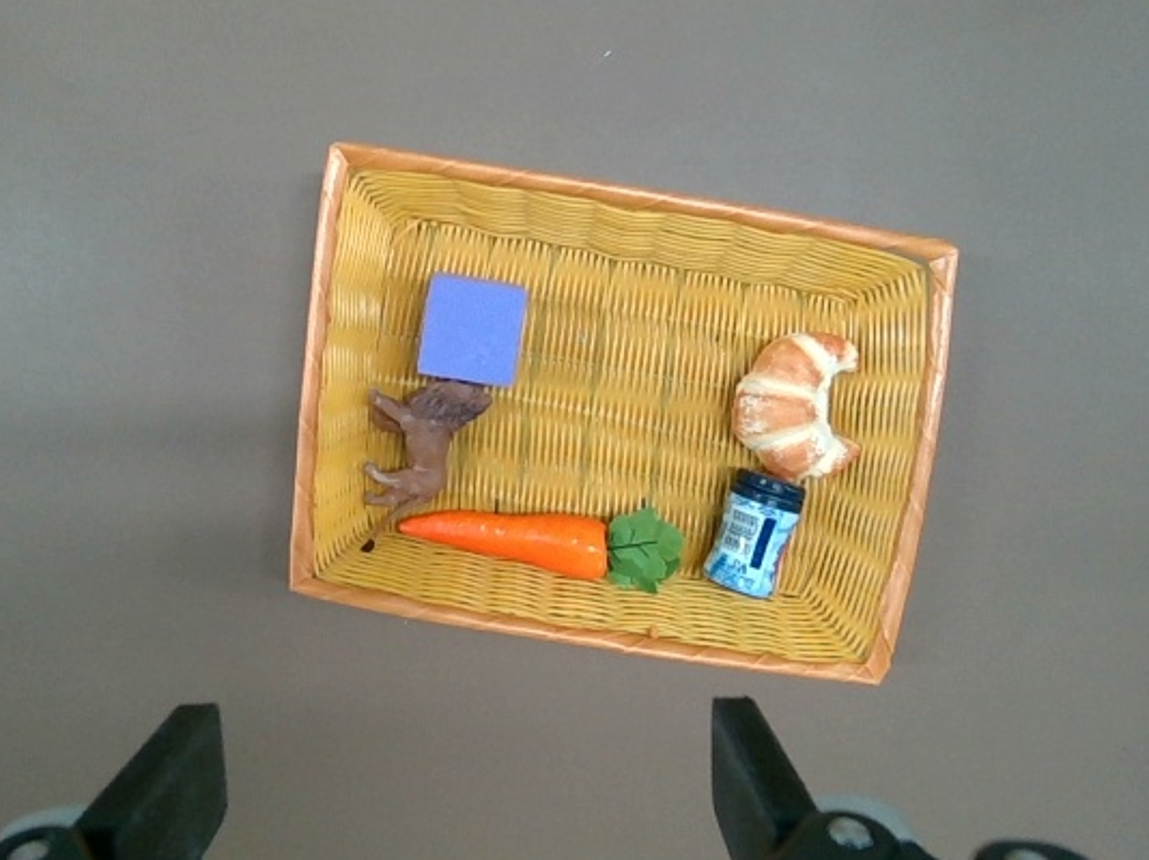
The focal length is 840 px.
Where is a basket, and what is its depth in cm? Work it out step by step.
Pixel: (661, 293)
Opposite edges: (305, 368), (930, 467)
Size in pixels = sqrt((930 - 305)^2 + (467 - 368)^2) = 633 px
True size ≈ 39.4 cm
Distance from the camera = focal length * true size / size in pixels = 840 * 39.4 / 633 = 52.3 cm
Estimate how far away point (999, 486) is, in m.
0.584
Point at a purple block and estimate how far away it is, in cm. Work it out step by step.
Pixel: (474, 319)
Opposite edges: (465, 379), (480, 279)
Size in pixels = sqrt((480 - 465)^2 + (379 - 279)^2) = 101 px
True size ≈ 6.2 cm
Distance from the camera = focal length * true size / size in pixels = 840 * 6.2 / 101 = 51.6 cm
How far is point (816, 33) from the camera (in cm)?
55.5
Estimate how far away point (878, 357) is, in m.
0.552
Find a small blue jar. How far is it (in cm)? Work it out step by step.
Pixel: (762, 512)
Opposite edges: (734, 590), (773, 478)
Size in pixels = sqrt((773 - 734)^2 + (590 - 478)^2) = 119 px
True size ≈ 7.8 cm
Distance from the camera = focal length * true size / size in pixels = 840 * 7.8 / 119 = 55.1 cm
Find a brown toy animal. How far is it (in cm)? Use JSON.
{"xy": [437, 407], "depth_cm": 54.9}
